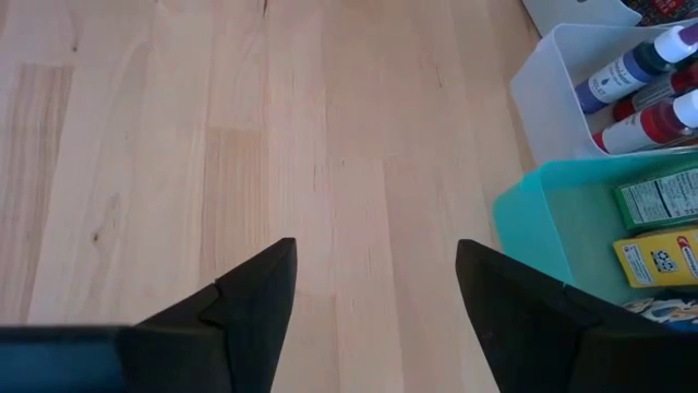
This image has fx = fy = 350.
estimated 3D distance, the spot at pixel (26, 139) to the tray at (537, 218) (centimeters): 36
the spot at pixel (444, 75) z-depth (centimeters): 35
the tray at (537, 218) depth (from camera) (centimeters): 26
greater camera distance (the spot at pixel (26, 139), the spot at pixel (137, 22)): spot at pixel (137, 22)
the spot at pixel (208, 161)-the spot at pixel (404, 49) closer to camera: spot at pixel (208, 161)
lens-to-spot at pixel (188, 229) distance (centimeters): 25
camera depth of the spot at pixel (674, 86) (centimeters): 33
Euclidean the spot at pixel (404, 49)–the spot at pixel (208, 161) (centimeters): 21
